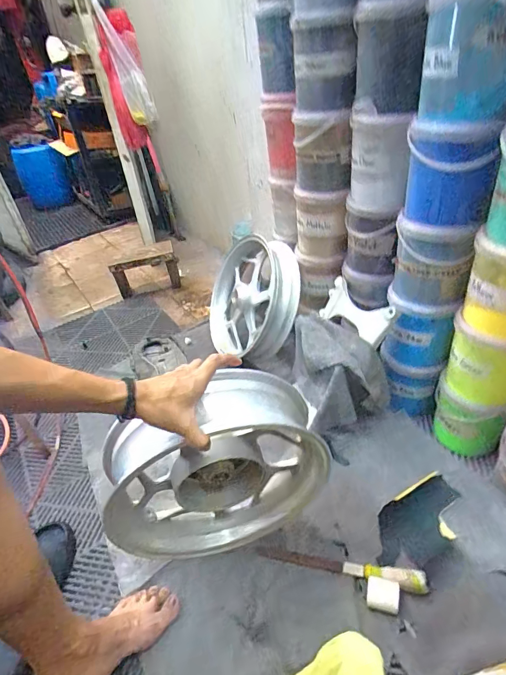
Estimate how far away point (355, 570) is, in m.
0.709
